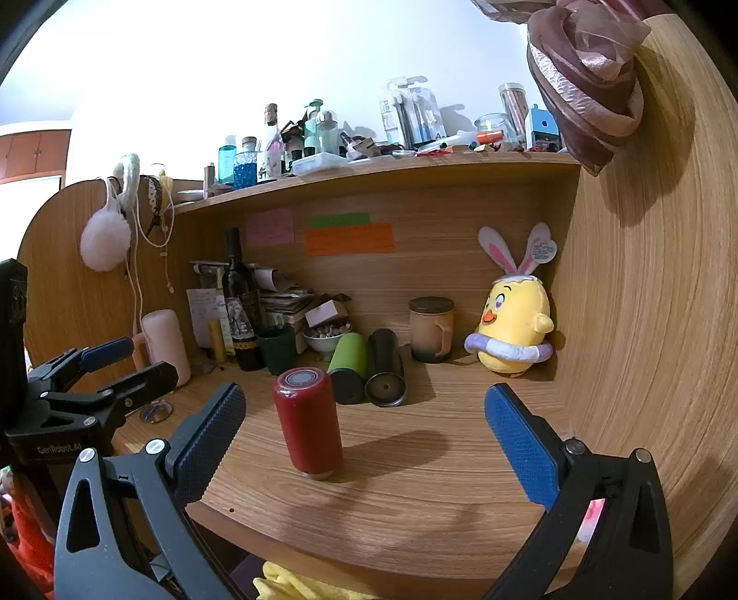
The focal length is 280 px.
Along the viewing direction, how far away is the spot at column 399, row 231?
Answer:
Roughly 0.589 m.
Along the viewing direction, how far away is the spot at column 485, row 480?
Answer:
Roughly 0.256 m.
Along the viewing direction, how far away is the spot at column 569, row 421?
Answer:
Roughly 0.314 m.
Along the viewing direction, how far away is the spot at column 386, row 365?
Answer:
Roughly 0.439 m.
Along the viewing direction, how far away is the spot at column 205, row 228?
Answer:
Roughly 0.639 m.
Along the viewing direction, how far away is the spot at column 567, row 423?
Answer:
Roughly 0.310 m.
